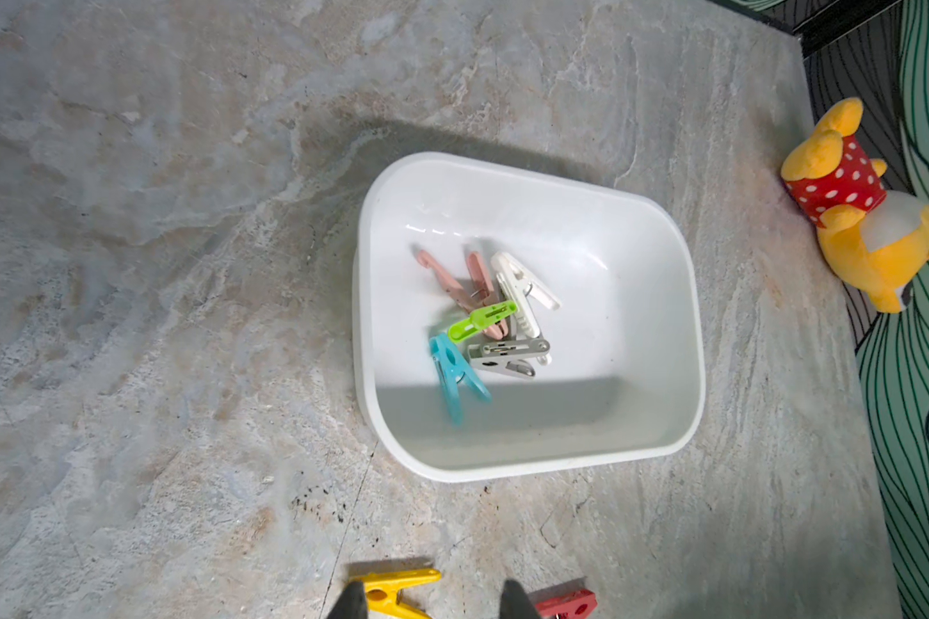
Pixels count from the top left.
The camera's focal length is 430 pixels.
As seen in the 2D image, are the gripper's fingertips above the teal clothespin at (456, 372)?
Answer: Nope.
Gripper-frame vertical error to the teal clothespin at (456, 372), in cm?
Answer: Down: 5.3 centimeters.
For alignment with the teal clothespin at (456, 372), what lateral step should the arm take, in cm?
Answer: Right: 1.5 centimeters.
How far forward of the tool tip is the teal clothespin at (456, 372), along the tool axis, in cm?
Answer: Approximately 18.6 centimeters.
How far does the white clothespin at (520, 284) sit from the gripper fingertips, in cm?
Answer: Approximately 23.1 centimeters.
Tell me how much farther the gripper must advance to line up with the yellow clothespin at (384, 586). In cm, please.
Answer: Approximately 10.3 centimeters.
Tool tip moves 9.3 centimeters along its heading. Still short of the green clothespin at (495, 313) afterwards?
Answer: Yep.
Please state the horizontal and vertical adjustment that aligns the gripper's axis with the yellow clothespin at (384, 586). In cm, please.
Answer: Left: 2.9 centimeters, down: 13.9 centimeters.
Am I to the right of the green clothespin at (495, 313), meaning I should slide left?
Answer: Nope.
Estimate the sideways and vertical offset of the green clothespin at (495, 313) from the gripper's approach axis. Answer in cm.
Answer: Right: 4.1 centimeters, down: 2.3 centimeters.
